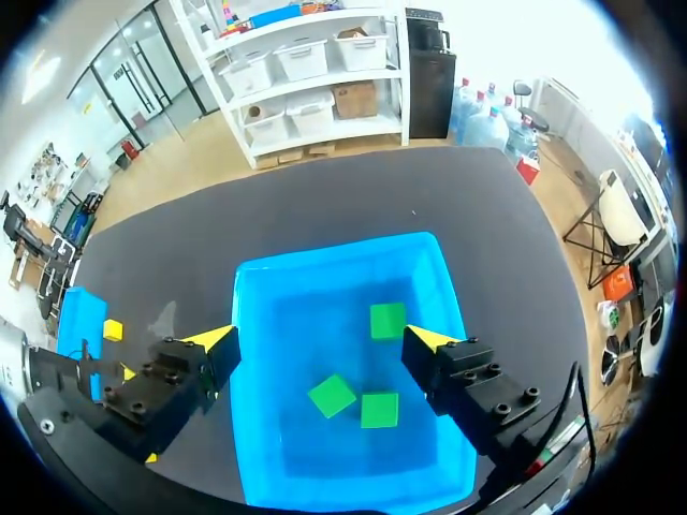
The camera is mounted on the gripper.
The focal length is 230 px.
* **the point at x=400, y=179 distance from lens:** 29.4 centimeters.
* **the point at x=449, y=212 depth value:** 25.5 centimeters.
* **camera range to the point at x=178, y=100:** 223.2 centimeters.
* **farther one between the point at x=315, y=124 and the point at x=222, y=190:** The point at x=315, y=124.
